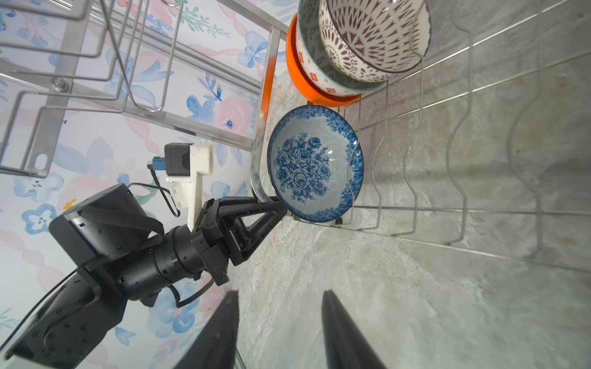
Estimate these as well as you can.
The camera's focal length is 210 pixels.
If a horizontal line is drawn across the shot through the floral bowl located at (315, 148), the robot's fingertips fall below it.
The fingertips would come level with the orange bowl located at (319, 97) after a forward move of 0.187 m.
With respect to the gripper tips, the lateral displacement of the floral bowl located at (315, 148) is 0.046 m to the right.
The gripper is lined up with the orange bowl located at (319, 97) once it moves 0.047 m to the right and 0.065 m up.
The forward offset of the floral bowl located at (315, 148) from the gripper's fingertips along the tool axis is 0.185 m.
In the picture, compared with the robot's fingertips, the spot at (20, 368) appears lower.
